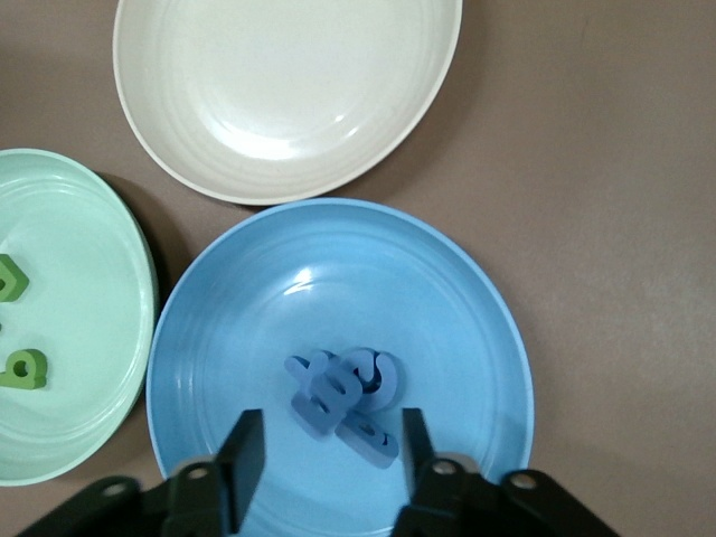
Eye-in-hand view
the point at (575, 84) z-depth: 0.222 m
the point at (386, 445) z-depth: 0.221 m
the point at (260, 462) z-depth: 0.150 m
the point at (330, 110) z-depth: 0.247 m
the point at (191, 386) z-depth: 0.246 m
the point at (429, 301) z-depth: 0.224 m
